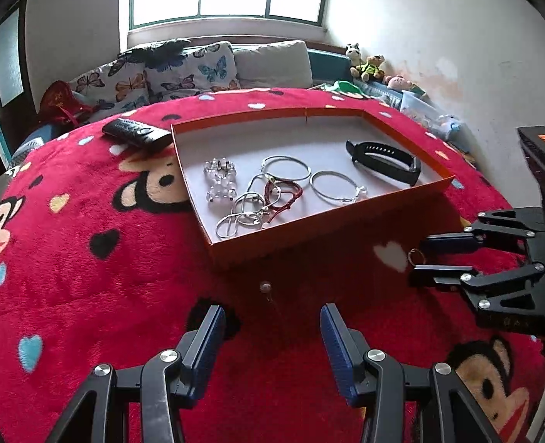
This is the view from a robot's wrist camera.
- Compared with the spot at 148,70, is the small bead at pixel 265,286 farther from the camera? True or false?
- False
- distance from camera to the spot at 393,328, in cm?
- Its depth is about 13.1 cm.
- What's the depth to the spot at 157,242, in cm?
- 16.9 cm.
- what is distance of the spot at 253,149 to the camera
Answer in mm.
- Close to 262 mm.
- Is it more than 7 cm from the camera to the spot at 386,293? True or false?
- True
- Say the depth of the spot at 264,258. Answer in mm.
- Roughly 164 mm.
